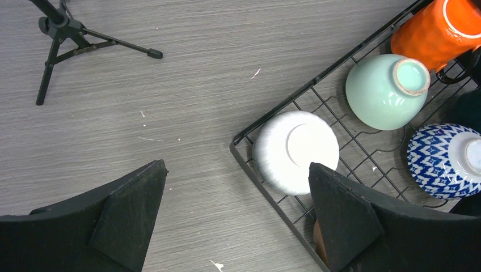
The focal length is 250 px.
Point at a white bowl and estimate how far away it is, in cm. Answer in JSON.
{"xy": [296, 141], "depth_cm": 28.8}
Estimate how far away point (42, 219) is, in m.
0.058
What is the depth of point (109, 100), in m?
0.367
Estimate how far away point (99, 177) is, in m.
0.346
